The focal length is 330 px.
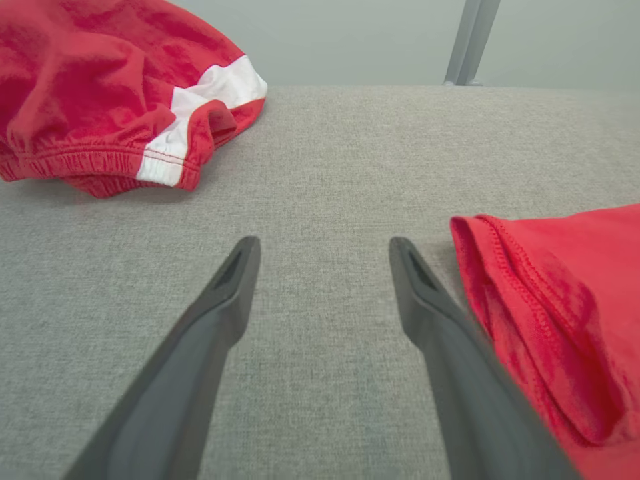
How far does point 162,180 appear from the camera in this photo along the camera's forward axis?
18.3cm

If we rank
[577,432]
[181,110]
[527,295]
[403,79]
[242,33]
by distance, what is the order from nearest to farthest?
[577,432], [527,295], [181,110], [242,33], [403,79]

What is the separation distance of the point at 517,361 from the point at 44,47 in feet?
0.91

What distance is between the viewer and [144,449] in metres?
0.05

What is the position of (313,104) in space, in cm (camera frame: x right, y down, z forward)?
(-0.6, -12.4, 29.2)

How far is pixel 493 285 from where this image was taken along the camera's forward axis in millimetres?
154

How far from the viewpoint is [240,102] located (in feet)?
0.83

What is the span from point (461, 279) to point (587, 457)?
0.267ft

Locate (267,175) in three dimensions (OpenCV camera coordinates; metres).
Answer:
(-0.035, -0.043, 0.216)

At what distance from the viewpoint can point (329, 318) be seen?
0.15 meters

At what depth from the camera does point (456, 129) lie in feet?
0.86

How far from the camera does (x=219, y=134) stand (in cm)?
23.3

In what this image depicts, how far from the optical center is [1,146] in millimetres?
176

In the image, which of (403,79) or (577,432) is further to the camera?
(403,79)

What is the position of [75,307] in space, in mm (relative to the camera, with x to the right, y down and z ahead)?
(-119, 33, 155)

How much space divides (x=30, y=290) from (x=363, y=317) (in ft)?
0.56

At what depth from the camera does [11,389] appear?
0.428 feet

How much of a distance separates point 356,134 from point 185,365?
0.22 meters

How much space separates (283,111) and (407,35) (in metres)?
0.49

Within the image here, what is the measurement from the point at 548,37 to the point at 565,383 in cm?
82.7

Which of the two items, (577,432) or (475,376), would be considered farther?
(577,432)

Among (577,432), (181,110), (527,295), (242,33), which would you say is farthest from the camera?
(242,33)

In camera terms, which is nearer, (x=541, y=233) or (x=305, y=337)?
(x=305, y=337)
